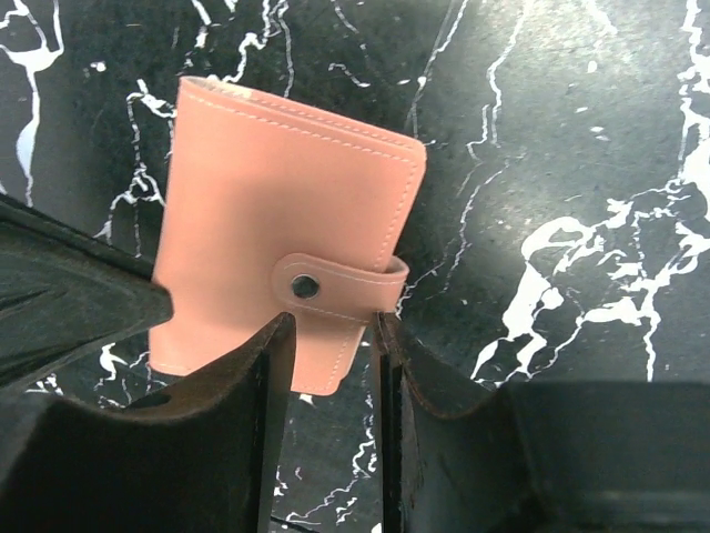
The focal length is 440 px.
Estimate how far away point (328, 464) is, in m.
0.219
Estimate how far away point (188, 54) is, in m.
0.137
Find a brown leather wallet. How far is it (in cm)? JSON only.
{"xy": [292, 194], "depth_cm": 13.3}
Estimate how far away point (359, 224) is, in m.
0.137
